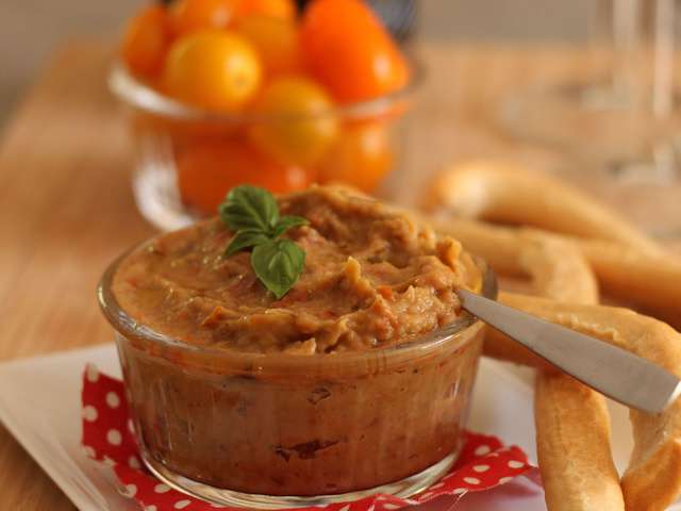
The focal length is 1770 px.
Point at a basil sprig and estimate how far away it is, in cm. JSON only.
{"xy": [263, 236], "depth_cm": 40.1}
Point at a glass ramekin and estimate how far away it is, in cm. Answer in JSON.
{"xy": [296, 412], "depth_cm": 37.7}
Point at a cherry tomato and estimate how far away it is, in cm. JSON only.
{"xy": [230, 172], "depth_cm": 54.5}
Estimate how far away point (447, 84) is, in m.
0.73
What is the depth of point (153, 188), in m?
0.57
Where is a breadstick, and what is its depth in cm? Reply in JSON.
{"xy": [528, 201], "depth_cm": 54.4}
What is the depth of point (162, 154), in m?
0.57
